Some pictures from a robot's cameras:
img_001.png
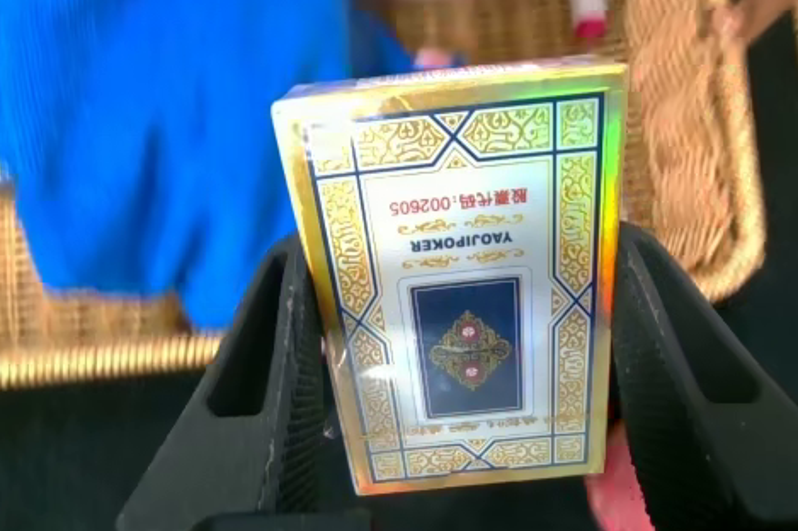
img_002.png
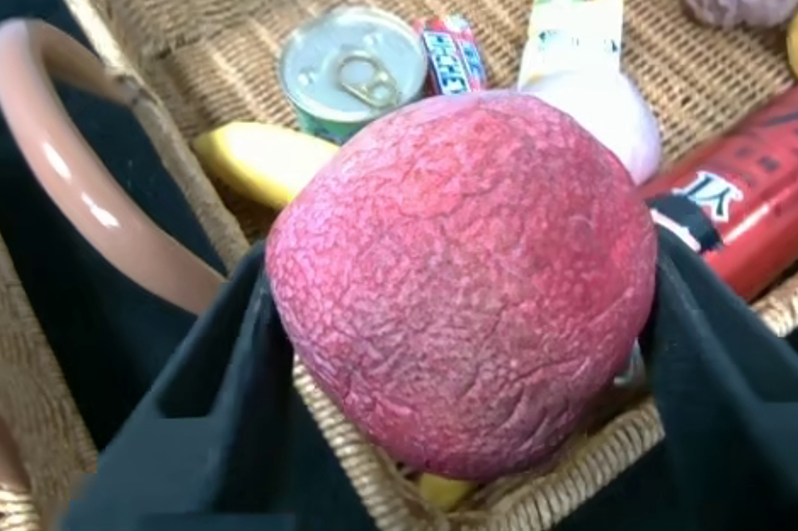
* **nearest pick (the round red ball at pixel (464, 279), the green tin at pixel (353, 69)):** The round red ball
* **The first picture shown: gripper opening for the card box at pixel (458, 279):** 5.5 cm
